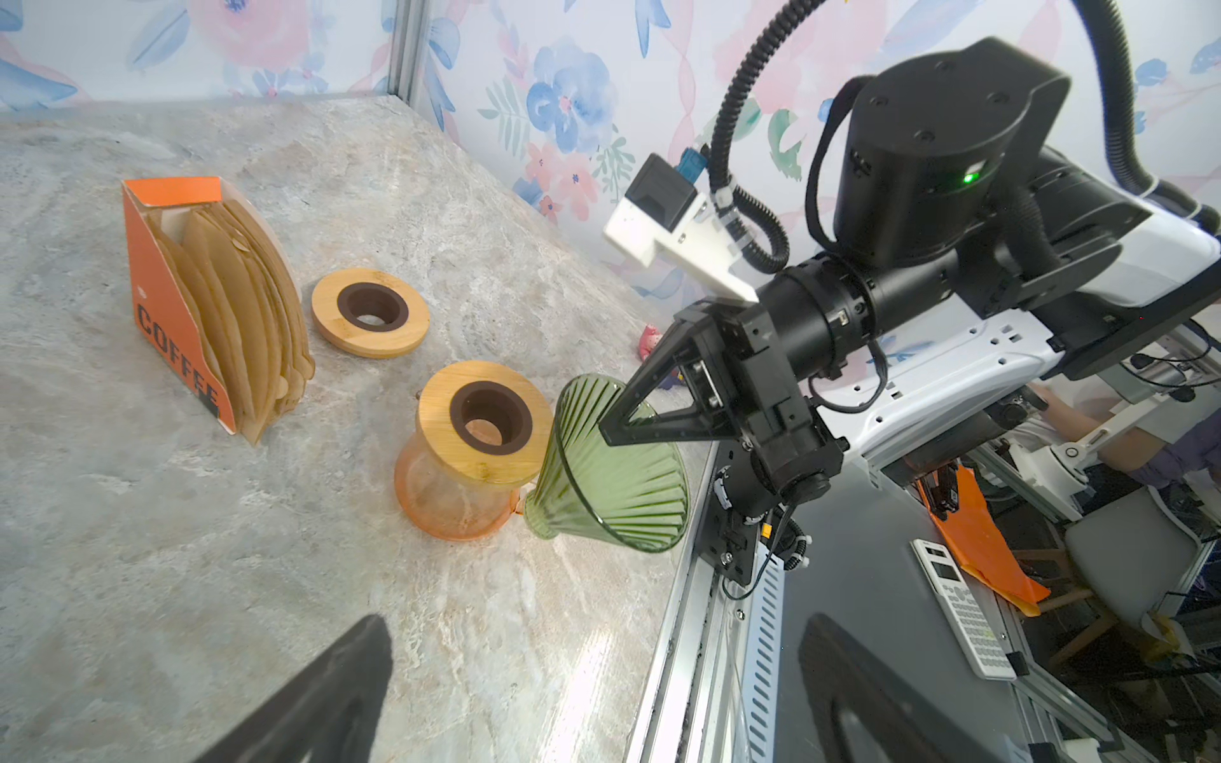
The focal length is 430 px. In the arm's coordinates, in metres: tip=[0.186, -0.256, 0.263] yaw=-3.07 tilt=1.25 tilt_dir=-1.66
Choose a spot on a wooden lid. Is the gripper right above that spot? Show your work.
Wooden lid: pixel (485, 420)
Going straight down, the gripper lands at: (411, 757)
Offset right in the picture: about -0.009 m, after correcting for the viewing angle (in raw pixels, the point is right of the landing spot)
Offset up in the picture: about 0.183 m
Picture right, in the arm's axes = (cos(yaw), sin(yaw)) = (cos(-3.07), sin(-3.07)) = (-0.997, -0.072)
Picture up, in the arm's axes = (-sin(yaw), cos(yaw)) = (0.072, -0.997)
Move = offset right * picture right + offset up * picture up = -0.009 * (-0.997, -0.072) + 0.183 * (0.072, -0.997) = (0.022, -0.182) m
Goal = tip + move = (0.186, -0.256) + (0.022, -0.182) = (0.208, -0.438) m
Length of the move = sqrt(0.022^2 + (-0.182)^2) = 0.183 m
Lined up (within 0.02 m)? 0.183 >= 0.02, so no
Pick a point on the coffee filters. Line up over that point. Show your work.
Coffee filters: pixel (243, 310)
Going straight down, the gripper lands at: (411, 757)
Offset right in the picture: about -0.183 m
Offset up in the picture: about 0.215 m
Picture right, in the arm's axes = (cos(yaw), sin(yaw)) = (cos(-3.07), sin(-3.07)) = (-0.997, -0.072)
Picture up, in the arm's axes = (-sin(yaw), cos(yaw)) = (0.072, -0.997)
Move = offset right * picture right + offset up * picture up = -0.183 * (-0.997, -0.072) + 0.215 * (0.072, -0.997) = (0.198, -0.201) m
Goal = tip + move = (0.186, -0.256) + (0.198, -0.201) = (0.384, -0.457) m
Length of the move = sqrt(0.198^2 + (-0.201)^2) = 0.282 m
Lined up already (within 0.02 m)? 0.282 >= 0.02, so no
